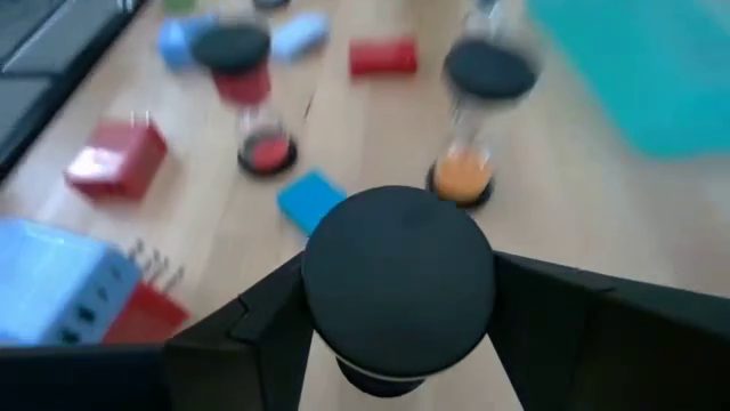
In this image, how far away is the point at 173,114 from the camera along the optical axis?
1.067 ft

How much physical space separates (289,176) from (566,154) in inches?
8.15

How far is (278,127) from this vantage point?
0.925 ft

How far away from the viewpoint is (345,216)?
0.09 m

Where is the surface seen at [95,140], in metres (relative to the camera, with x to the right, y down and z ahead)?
(-0.198, -0.046, 0.271)

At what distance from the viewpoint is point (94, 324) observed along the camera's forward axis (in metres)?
0.15

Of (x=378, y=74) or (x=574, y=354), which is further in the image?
(x=378, y=74)

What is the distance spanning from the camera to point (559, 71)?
331mm

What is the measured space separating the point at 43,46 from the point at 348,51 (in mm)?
336

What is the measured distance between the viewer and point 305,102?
0.33m

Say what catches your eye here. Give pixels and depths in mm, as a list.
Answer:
- orange-sand timer (468, 171): 239 mm
- dark-capped sand timer (398, 280): 86 mm
- red-sand timer (268, 144): 279 mm

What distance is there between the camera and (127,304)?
171 mm

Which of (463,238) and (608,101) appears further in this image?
(608,101)

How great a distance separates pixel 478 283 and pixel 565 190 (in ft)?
0.68

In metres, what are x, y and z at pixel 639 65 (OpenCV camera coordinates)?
(0.243, -0.122, 0.324)

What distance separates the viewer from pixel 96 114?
33.3cm

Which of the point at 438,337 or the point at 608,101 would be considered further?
the point at 608,101
